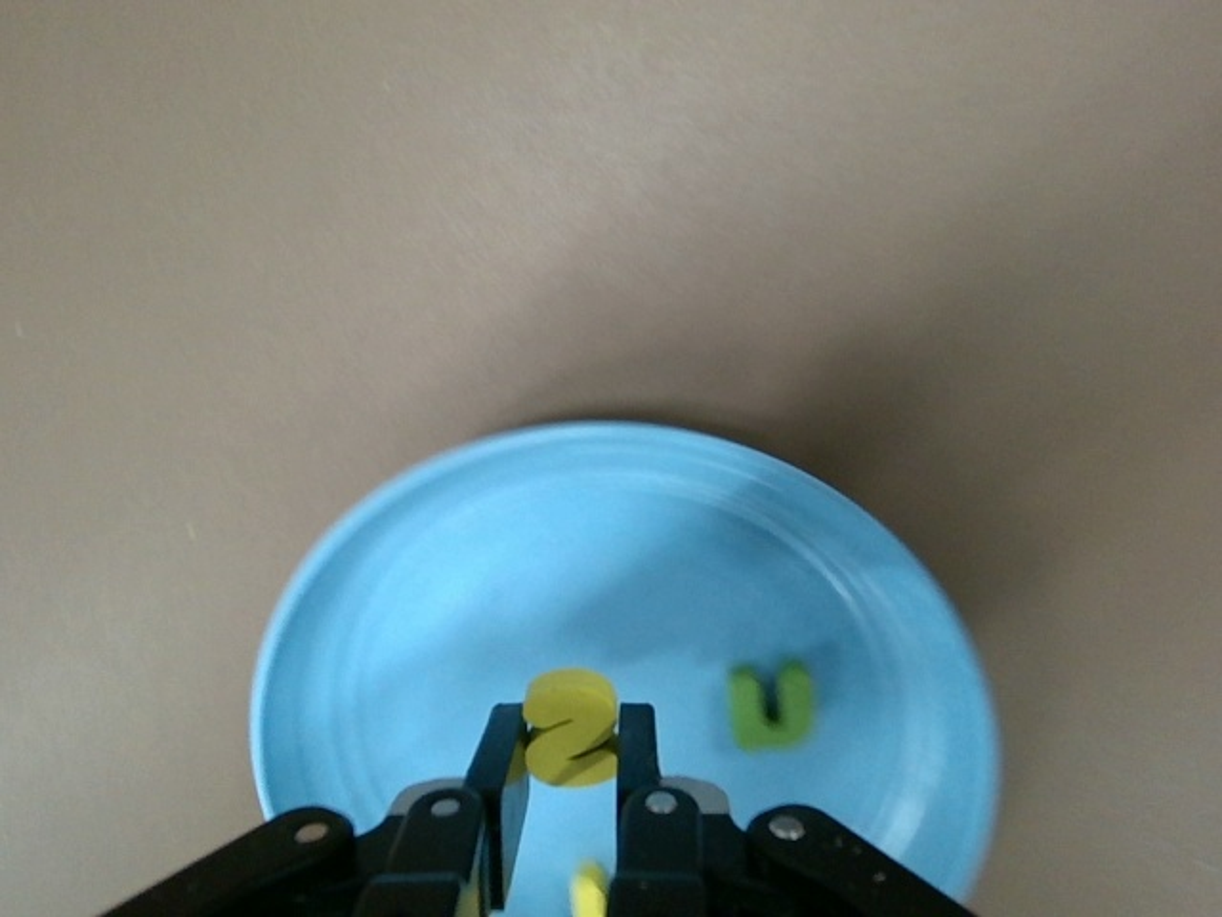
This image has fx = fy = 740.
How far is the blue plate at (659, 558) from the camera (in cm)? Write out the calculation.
Real size ≈ 17.8 cm
Edge pixels: (280, 602), (983, 681)
Size in pixels = √((983 - 280)² + (681 - 602)²) = 707 px
Distance from the camera = focal length × real size / size in pixels = 740 × 17.8 / 707 = 18.6 cm
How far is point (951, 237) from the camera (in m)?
0.180
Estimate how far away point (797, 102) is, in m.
0.175
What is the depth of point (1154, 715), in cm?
20.7
